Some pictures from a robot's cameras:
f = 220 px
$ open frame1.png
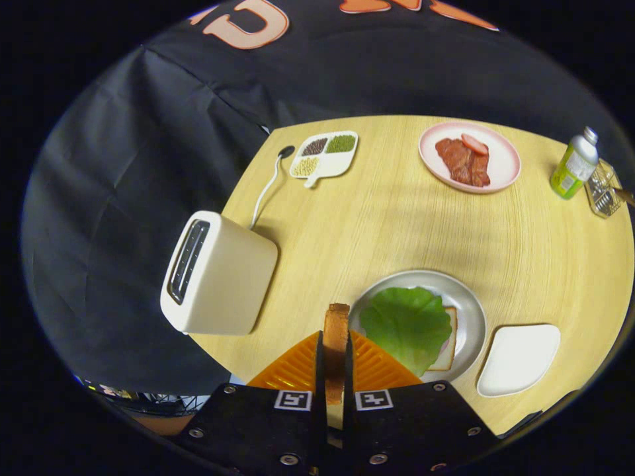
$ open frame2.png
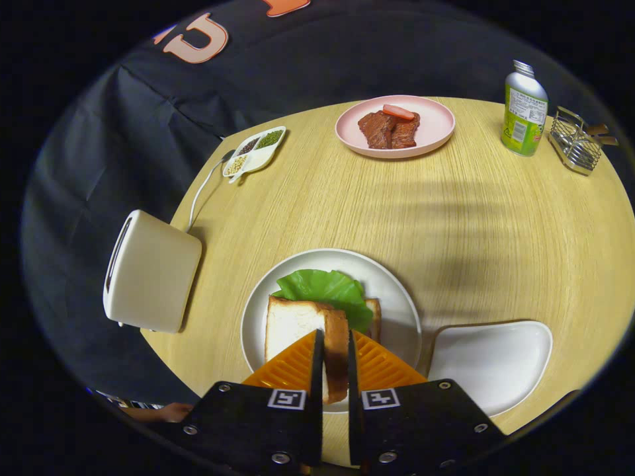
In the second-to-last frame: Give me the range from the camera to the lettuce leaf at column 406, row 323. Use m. 0.255 m
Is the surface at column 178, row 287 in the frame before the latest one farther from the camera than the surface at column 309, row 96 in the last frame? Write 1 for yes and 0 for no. 0
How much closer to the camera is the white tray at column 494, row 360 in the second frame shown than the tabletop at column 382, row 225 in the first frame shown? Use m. 0.240 m
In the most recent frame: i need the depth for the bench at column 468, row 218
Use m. 0.196 m
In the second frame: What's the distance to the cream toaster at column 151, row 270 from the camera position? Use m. 0.275 m
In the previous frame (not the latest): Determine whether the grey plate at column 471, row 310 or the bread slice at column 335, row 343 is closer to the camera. The bread slice
